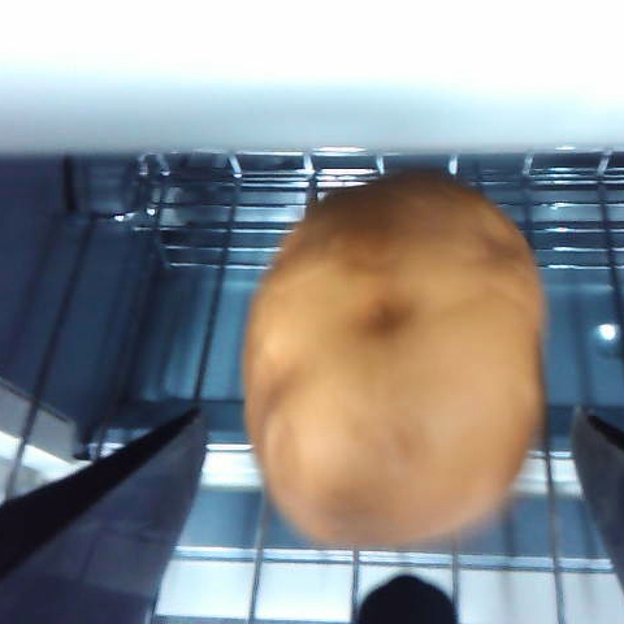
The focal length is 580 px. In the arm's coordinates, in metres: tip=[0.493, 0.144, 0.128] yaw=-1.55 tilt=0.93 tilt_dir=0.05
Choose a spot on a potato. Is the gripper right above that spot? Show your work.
Potato: pixel (397, 356)
Going straight down, the gripper lands at: (403, 450)
Offset right in the picture ≈ -0.001 m
Offset up in the picture ≈ 0.007 m
Picture right, in the arm's axes = (cos(yaw), sin(yaw)) = (cos(-1.55), sin(-1.55)) = (0.021, -1.000)
Picture up, in the arm's axes = (-sin(yaw), cos(yaw)) = (1.000, 0.021)
Move = offset right × picture right + offset up × picture up = -0.001 × (0.021, -1.000) + 0.007 × (1.000, 0.021) = (0.007, 0.001) m
Goal = tip + move = (0.493, 0.144) + (0.007, 0.001) = (0.500, 0.145) m
Length of the move = √(0.007² + 0.001²) = 0.007 m
Lined up (within 0.02 m)? 0.007 < 0.02, so yes
